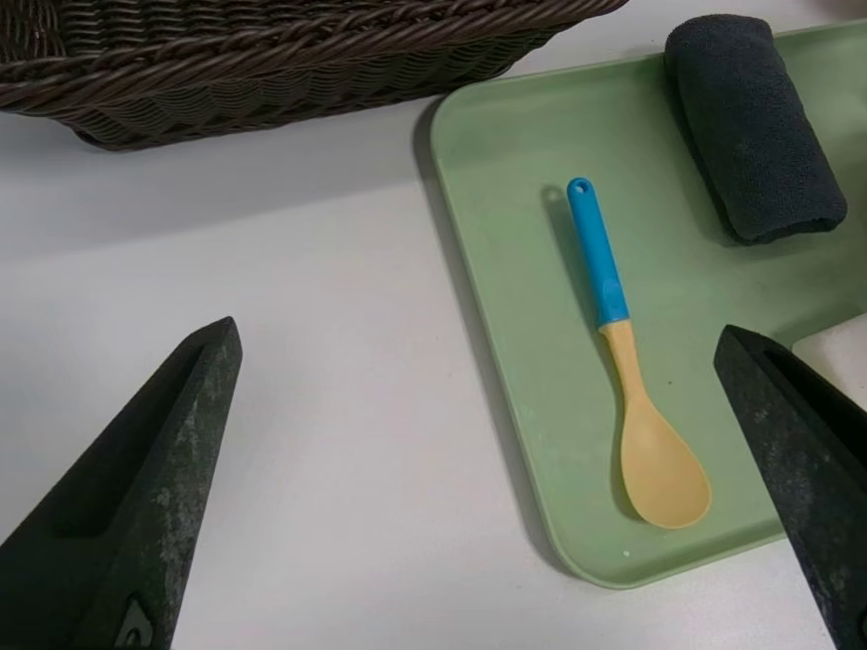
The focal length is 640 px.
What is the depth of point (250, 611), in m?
0.282
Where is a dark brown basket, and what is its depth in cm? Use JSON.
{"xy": [151, 73], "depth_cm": 23.0}
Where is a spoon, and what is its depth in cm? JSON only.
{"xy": [663, 475], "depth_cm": 30.9}
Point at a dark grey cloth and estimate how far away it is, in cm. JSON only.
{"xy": [757, 147], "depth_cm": 31.9}
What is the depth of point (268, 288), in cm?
31.8
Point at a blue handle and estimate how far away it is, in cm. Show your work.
Position in the image: (589, 220)
Edge pixels: (580, 177), (613, 321)
Size in the image = √((613 - 580)² + (321 - 177)²) = 148 px
Physical size ≈ 7.7 cm
Depth = focal length × physical size / size in the image = 640 × 7.7 / 148 = 33.3 cm
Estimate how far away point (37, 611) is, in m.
0.065
